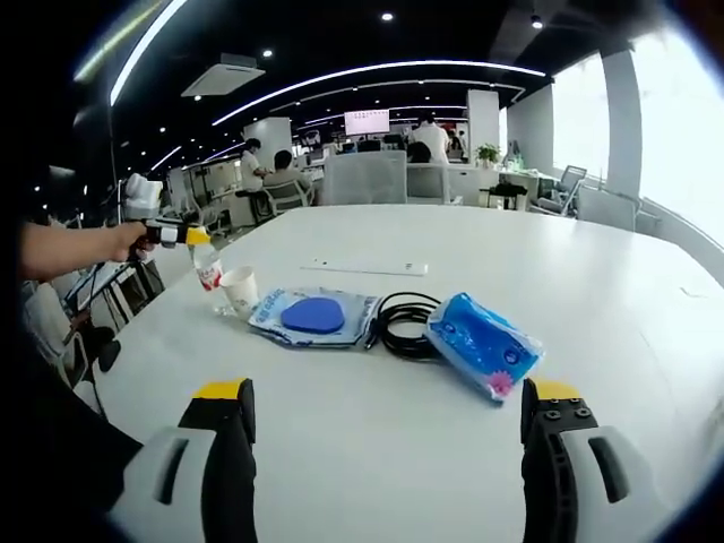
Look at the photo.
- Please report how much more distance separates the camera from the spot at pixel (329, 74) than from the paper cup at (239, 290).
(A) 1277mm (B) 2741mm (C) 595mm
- (B) 2741mm
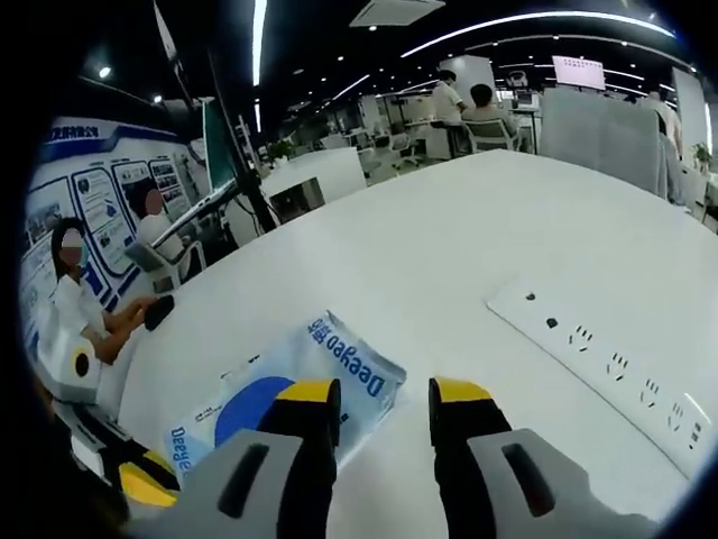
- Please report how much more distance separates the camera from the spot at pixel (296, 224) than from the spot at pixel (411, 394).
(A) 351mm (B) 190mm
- (A) 351mm
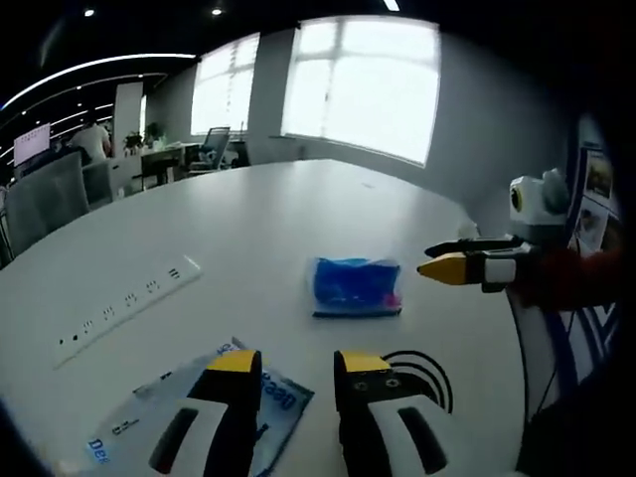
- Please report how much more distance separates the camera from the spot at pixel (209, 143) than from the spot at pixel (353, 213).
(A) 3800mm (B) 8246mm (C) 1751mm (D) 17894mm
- (C) 1751mm
